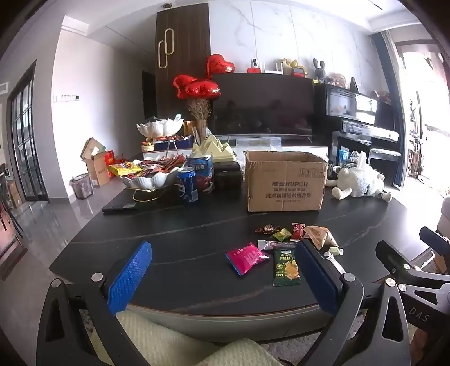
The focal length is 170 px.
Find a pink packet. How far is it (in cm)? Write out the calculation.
Position in the image: (246, 258)
Edge pixels: (232, 265), (258, 248)
Size in the image = √((258 - 232)² + (265 - 248)²) = 31 px
True size ≈ 6.2 cm
Depth = focal length · true size / size in the image = 170 · 6.2 / 31 = 34.0 cm
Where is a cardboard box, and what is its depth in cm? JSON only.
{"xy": [285, 182], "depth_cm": 45.1}
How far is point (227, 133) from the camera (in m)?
1.85
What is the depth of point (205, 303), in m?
0.25
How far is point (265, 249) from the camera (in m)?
0.36
